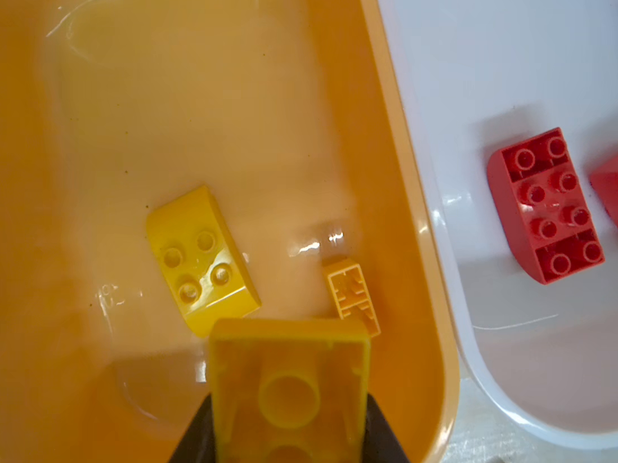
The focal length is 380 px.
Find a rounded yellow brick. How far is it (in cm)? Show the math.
Position in the image: (202, 259)
Edges: (164, 279), (236, 246)
Size in pixels = √((236 − 164)² + (279 − 246)²) = 79 px
Real size ≈ 3.5 cm
Depth = focal length × real size ÷ size in pixels = 380 × 3.5 ÷ 79 = 16.8 cm
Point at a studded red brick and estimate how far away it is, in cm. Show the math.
Position in the image: (544, 207)
Edges: (519, 143), (566, 276)
Size in pixels = √((566 − 519)² + (276 − 143)²) = 141 px
Real size ≈ 6.2 cm
Depth = focal length × real size ÷ size in pixels = 380 × 6.2 ÷ 141 = 16.7 cm
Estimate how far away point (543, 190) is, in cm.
17.6
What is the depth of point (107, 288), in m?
0.190
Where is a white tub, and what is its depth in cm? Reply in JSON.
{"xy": [602, 12], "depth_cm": 20.1}
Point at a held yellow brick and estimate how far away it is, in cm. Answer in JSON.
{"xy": [288, 356], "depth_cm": 7.4}
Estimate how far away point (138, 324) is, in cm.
19.0
